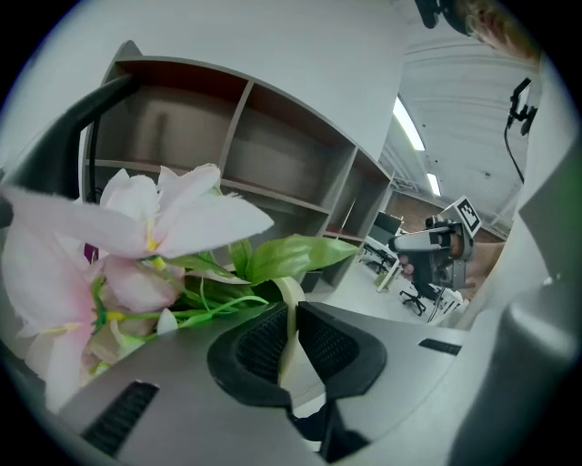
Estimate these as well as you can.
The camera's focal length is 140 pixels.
1. What's the distance between the spot at (414, 279) and the spot at (396, 309) (metres)? Use a full sentence.
Between the spot at (414, 279) and the spot at (396, 309), the distance is 2.42 m.
2. What's the distance between the spot at (397, 289) and the spot at (396, 239) (metres)? Use a full sentence.
Between the spot at (397, 289) and the spot at (396, 239), the distance is 3.22 m.
3. What's the distance between the spot at (411, 197) and the spot at (342, 156) (metres)? Use a full sentence.
Between the spot at (411, 197) and the spot at (342, 156), the distance is 5.53 m.
4. Does the spot at (396, 239) lie farther from the camera than the spot at (396, 309)? (Y/N)
N
5. Quick one: depth of the spot at (397, 289) (metres)? Use a full sentence.
From the lens, the spot at (397, 289) is about 2.35 m away.
6. How far off is the spot at (377, 230) from whoever took this picture (metres)? Use a full sentence.
The spot at (377, 230) sits 2.37 m from the camera.
7. How far does the spot at (342, 156) lie from the point of view of this shot (metres)? Use a full sentence.
The distance between the lens and the spot at (342, 156) is 0.37 m.
